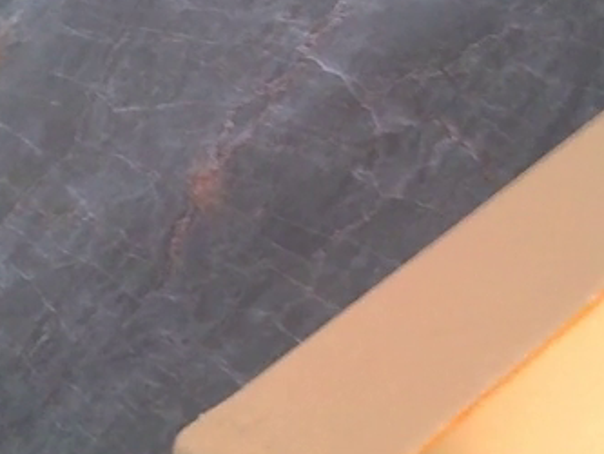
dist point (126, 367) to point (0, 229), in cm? About 6.6 cm
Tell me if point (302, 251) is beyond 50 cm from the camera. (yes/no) No
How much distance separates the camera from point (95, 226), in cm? About 23.4 cm
